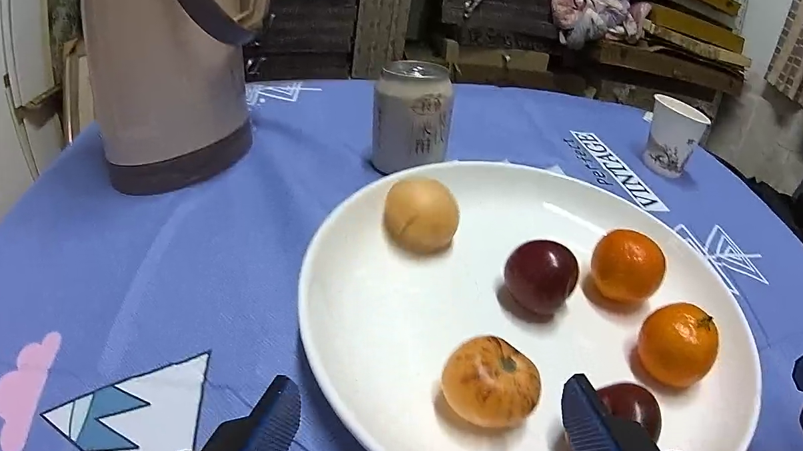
[request] in this photo, which way does the speckled orange fruit seen at x=491, y=382 have to slide to end up at the white plate seen at x=364, y=326: right or left?
A) right
B) left
[reply] B
[request] The paper cup seen at x=674, y=144 stays where it is. Does the dark plum seen at x=541, y=276 need to be moved left or right to reach it?
A) right
B) left
[reply] A
[request] Is a finger opening of 10 centimetres wide enough for the tan round fruit seen at x=421, y=216?
A) No
B) Yes
[reply] B
[request] If the tan round fruit seen at x=421, y=216 were picked up and set down at the tall beige thermos seen at x=164, y=12, which way would it have moved across the image: left or right?
A) left
B) right
[reply] A
